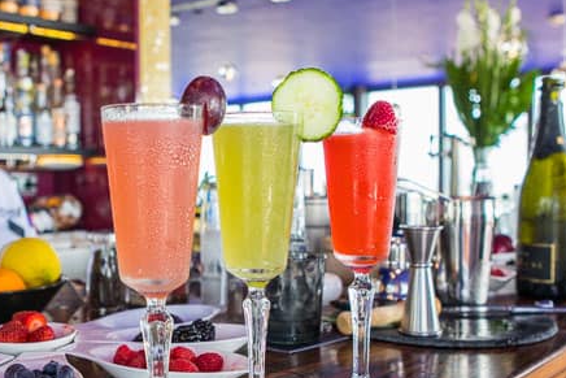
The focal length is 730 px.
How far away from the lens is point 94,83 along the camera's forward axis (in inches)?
146

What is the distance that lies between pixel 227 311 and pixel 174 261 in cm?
74

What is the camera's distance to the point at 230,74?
10872 mm

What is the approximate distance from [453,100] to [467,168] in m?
0.61

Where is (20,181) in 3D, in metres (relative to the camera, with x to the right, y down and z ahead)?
(-1.32, -0.04, 3.56)

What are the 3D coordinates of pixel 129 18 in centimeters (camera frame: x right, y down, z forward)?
(-79, -88, 372)

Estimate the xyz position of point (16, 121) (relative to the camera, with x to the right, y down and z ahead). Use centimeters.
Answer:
(-123, -31, 327)

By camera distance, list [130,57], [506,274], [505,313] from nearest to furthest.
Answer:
[505,313] < [506,274] < [130,57]

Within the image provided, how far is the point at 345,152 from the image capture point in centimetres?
99

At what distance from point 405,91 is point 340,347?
1331 cm

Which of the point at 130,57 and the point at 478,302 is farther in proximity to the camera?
the point at 130,57

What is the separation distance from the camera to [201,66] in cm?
1121

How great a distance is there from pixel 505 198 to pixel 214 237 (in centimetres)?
165

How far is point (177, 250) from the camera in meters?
0.78

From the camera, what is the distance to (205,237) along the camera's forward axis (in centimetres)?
158

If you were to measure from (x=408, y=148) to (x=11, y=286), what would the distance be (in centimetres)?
75

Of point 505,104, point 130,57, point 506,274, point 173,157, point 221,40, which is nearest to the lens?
point 173,157

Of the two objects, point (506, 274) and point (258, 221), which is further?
point (506, 274)

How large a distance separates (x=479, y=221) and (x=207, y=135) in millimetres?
849

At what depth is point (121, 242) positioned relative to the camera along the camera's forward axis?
2.57 feet

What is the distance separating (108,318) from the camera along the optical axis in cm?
122

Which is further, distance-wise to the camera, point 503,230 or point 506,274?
point 503,230

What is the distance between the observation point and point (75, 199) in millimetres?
3753
